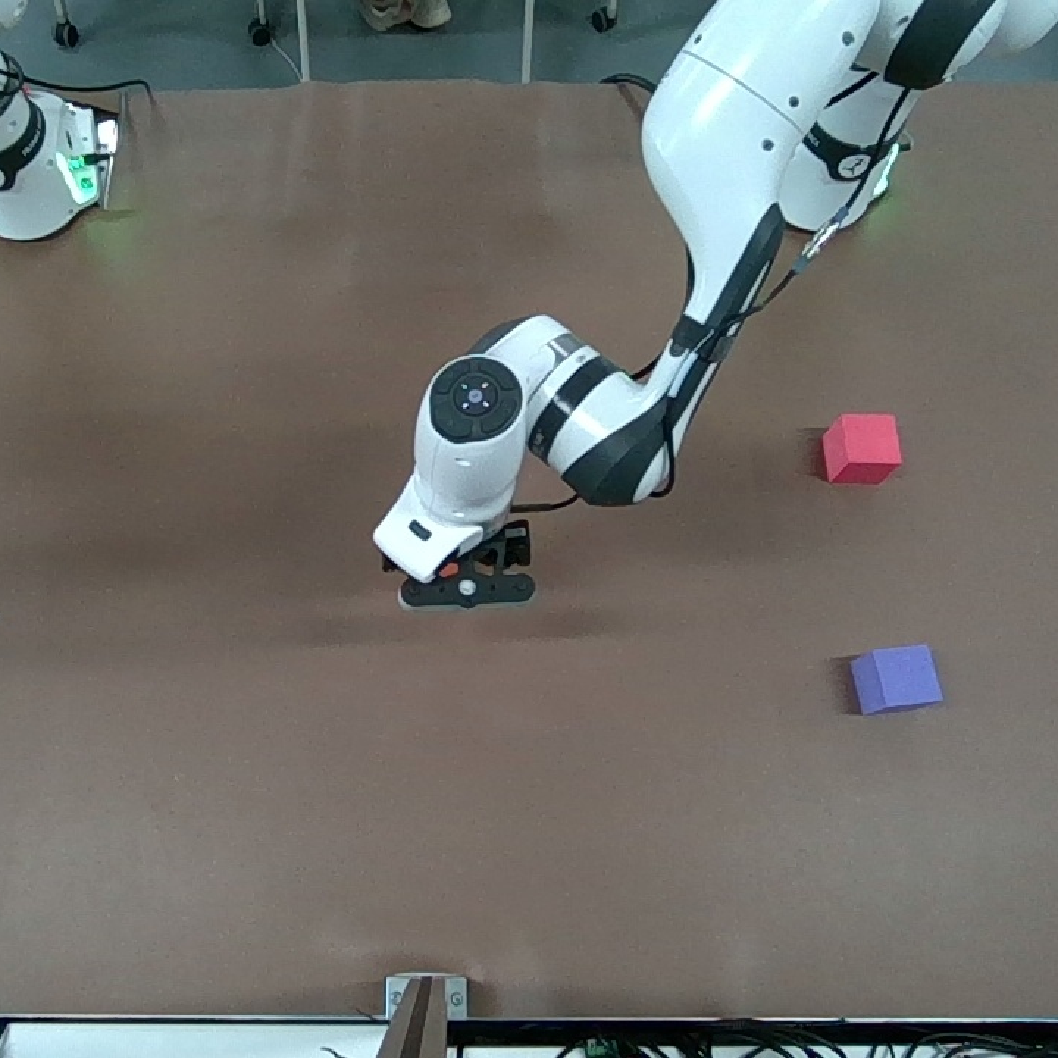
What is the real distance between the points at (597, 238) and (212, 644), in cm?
72.2
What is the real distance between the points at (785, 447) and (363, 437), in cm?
51.0
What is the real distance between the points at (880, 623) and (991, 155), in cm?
70.6
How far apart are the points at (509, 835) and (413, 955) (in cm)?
15.3
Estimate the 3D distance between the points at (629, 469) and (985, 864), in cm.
63.3
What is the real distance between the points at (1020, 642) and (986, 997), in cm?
37.4
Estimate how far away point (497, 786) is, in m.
1.033
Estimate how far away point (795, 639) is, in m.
1.082
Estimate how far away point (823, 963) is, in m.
0.969
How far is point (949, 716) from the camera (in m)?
1.048
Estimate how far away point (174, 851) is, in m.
1.017
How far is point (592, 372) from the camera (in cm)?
75.5
